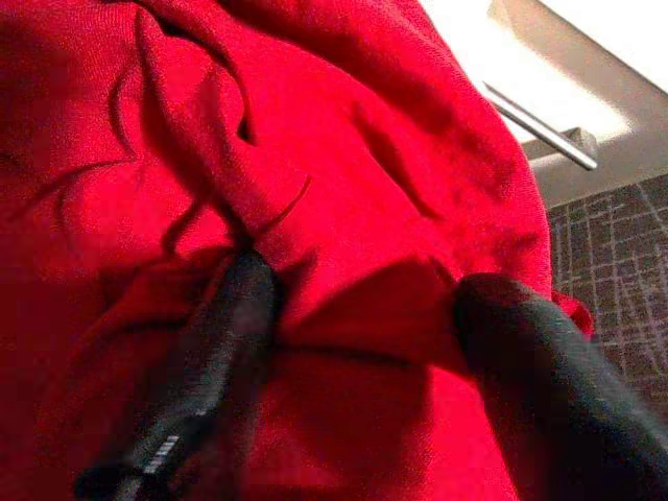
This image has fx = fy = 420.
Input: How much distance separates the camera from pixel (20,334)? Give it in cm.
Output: It's roughly 8.5 cm from the lens.
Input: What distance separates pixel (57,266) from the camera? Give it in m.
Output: It's roughly 0.091 m from the lens.
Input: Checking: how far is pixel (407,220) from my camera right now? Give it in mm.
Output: I'd say 106 mm.
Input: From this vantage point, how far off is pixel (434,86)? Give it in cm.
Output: That's 10.0 cm.
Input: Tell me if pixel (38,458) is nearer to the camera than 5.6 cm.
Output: no
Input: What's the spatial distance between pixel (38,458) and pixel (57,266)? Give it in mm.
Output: I'd say 38 mm.
